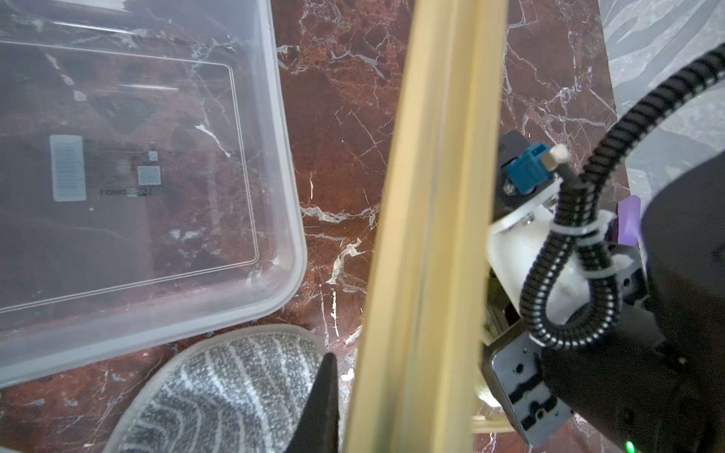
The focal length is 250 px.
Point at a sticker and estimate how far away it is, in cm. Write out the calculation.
Position in the image: (66, 145)
Endpoints: (66, 135), (69, 201)
Size in pixels = √((69 - 66)² + (201 - 135)²) = 66 px
Physical size ≈ 3.5 cm
Distance from the camera = focal length · physical size / size in pixels = 250 · 3.5 / 66 = 13.3 cm
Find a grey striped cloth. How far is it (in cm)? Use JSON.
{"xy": [225, 398], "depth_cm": 13.3}
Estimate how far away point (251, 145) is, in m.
0.184
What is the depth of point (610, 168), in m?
0.090
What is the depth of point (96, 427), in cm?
13.9
